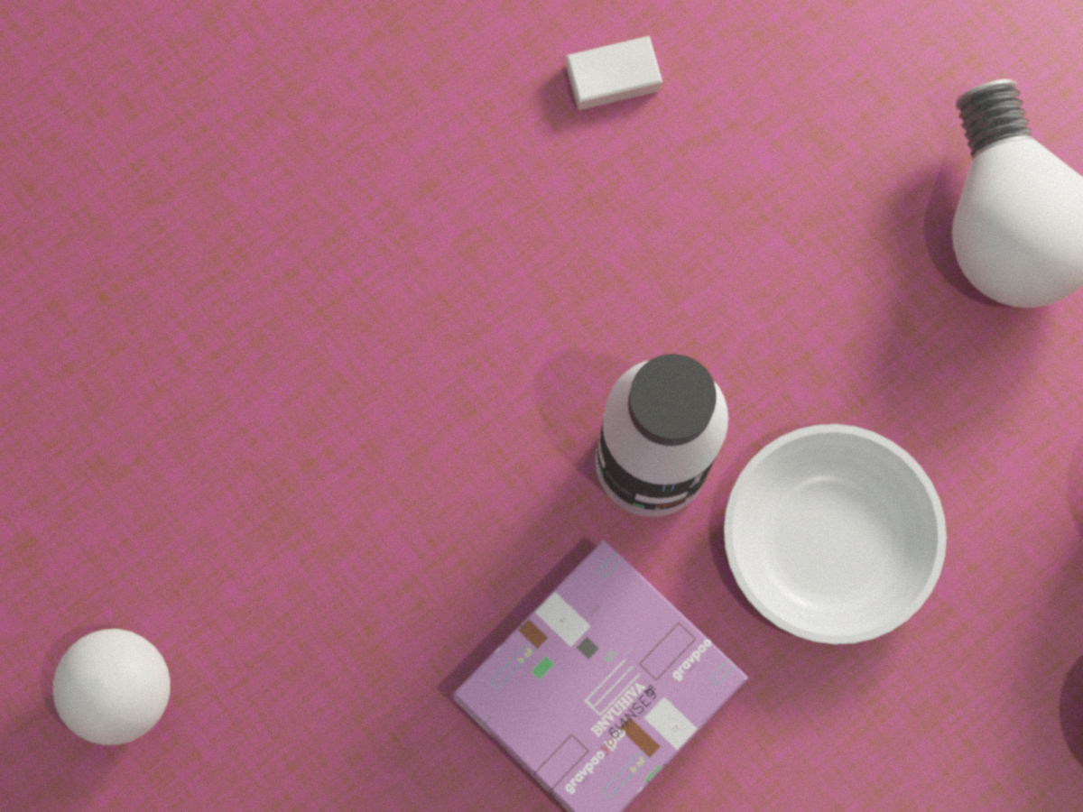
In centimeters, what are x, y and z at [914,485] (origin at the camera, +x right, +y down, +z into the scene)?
(14.4, 3.1, 85.3)

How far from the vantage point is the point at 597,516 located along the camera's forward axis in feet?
2.832

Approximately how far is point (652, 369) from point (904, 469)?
14.4 centimetres

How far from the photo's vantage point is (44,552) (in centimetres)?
85.7

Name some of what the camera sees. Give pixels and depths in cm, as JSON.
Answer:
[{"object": "bowl", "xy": [835, 533], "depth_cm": 85.9}, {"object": "box", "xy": [599, 686], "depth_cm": 82.4}]

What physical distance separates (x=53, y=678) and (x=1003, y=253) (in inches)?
15.62

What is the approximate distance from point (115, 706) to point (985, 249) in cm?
36.8

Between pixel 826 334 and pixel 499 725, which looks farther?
pixel 826 334

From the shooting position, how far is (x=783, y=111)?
902 millimetres

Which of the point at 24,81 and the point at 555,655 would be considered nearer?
the point at 555,655

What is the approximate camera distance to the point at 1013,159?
84.9cm

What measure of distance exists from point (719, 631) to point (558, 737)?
3.16 inches

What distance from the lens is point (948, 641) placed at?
85.4cm

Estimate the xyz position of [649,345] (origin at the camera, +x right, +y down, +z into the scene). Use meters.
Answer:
(0.043, -0.024, 0.879)

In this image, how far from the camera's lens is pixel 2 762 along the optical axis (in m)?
0.839

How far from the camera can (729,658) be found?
0.852 m

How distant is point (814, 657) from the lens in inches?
33.56

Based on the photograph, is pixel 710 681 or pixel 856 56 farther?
pixel 856 56
